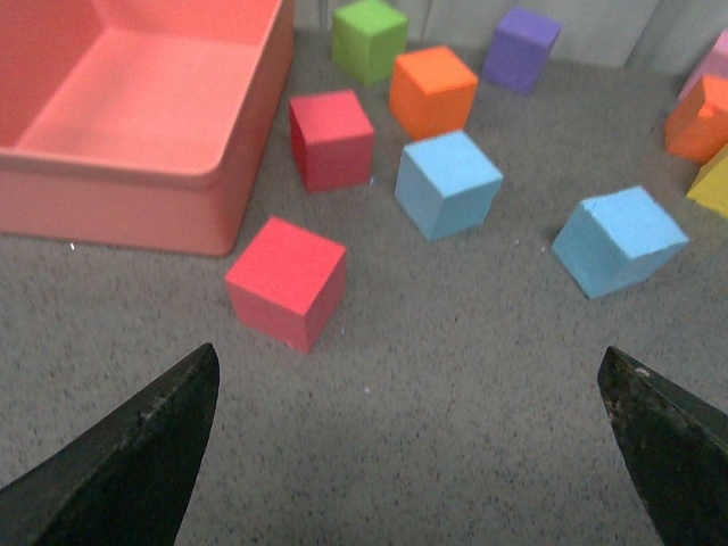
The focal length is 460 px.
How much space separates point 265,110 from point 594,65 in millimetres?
456

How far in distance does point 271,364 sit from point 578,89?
0.507 m

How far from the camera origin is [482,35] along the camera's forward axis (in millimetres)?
573

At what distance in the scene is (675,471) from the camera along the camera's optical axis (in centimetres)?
8.0

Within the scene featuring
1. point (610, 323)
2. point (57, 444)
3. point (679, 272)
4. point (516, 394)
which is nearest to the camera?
point (57, 444)

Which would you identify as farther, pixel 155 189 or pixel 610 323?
pixel 610 323

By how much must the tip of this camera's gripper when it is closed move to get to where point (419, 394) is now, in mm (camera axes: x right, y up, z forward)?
(29, -61, 215)

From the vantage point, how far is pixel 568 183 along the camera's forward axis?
0.459 meters

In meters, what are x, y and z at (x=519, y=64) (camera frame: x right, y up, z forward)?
(0.177, 0.245, 0.513)

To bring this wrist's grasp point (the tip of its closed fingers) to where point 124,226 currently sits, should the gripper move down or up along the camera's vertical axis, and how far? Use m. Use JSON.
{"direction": "up", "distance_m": 0.057}

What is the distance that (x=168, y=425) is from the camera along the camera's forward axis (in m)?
0.078

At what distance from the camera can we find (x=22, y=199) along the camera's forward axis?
1.032 feet

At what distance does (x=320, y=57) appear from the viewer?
553mm

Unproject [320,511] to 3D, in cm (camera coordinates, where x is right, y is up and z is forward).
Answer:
(-2.6, -13.8, 26.9)

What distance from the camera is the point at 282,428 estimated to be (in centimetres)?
29.5

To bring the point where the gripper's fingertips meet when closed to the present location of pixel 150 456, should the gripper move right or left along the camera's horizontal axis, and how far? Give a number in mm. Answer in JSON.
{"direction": "left", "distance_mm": 45}

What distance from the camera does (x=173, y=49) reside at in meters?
0.530

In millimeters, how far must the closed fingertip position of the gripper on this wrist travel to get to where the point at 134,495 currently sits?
58

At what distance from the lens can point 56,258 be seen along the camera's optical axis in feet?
1.153

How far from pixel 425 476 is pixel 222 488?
0.125 m

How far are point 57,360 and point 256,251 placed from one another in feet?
0.513

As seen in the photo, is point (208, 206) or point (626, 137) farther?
point (626, 137)

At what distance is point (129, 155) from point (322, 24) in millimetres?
317

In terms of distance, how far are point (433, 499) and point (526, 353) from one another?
13.1 centimetres

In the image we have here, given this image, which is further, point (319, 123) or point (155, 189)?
point (319, 123)

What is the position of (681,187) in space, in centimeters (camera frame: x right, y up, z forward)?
(33.4, 9.7, 47.2)

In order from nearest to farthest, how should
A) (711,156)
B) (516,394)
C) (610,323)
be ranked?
(516,394) → (610,323) → (711,156)
